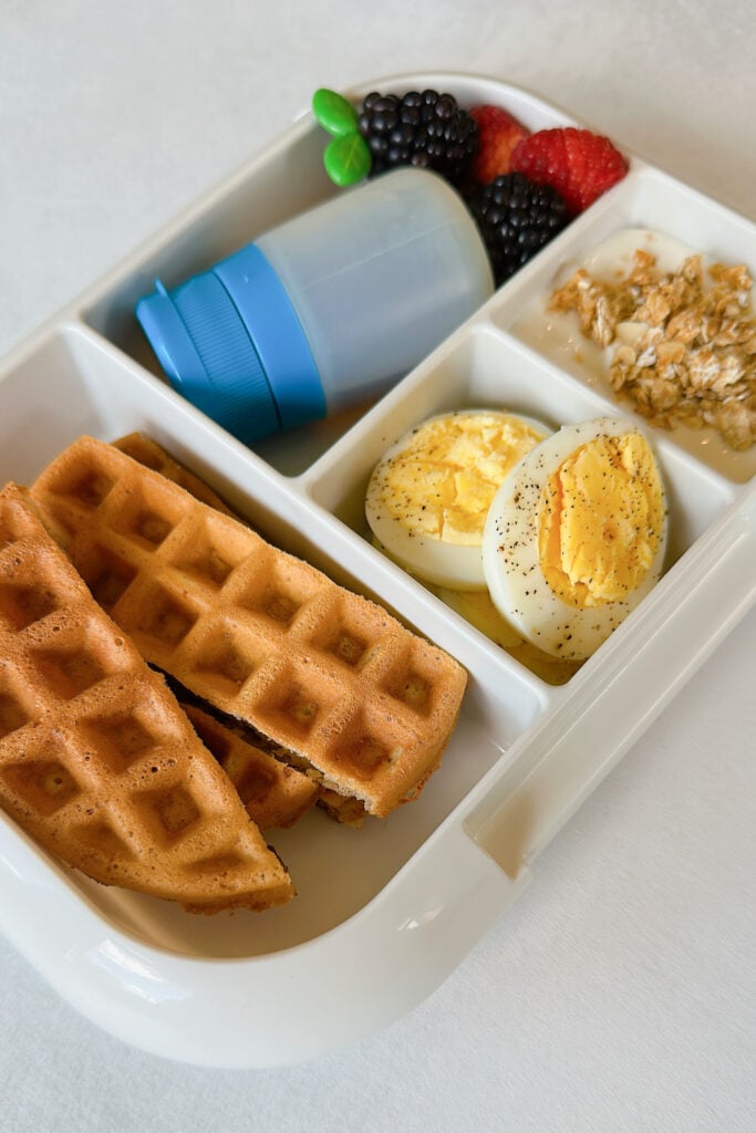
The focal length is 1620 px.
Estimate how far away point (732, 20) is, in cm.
47.1
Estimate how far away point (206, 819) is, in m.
0.326
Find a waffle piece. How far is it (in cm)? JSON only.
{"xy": [256, 627], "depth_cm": 34.3}
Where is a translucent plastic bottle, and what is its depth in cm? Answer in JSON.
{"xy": [323, 303], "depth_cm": 37.7}
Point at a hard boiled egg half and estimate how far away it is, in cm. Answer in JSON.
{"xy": [576, 534], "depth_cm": 34.9}
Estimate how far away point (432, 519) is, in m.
0.362
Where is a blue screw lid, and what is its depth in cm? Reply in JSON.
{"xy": [236, 346], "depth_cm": 37.6}
